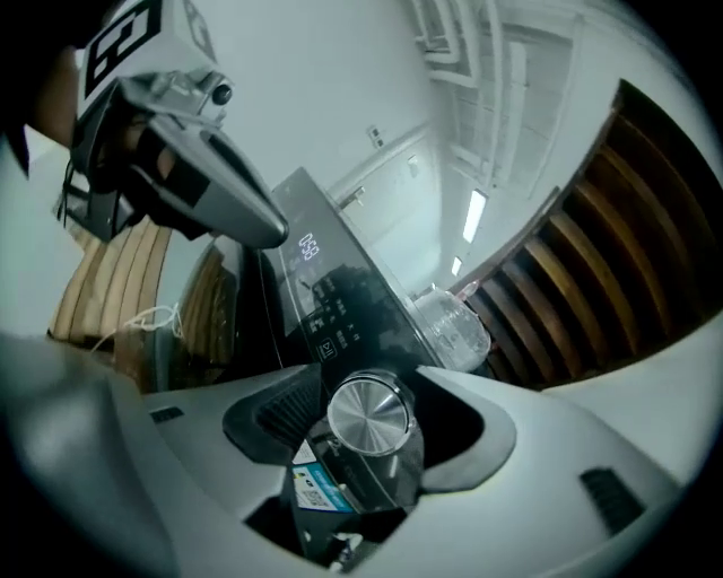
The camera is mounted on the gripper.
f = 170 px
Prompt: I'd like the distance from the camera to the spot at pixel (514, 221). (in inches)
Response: That's 63.6 inches.

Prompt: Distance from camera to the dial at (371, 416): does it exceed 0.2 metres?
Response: no

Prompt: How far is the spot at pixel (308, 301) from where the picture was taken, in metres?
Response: I'd estimate 0.164 metres.

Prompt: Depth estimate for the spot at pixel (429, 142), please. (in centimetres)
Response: Approximately 141.0 centimetres.

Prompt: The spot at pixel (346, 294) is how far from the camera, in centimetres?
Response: That's 15.1 centimetres.

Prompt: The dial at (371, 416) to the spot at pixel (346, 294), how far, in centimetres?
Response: 9.8 centimetres or so.

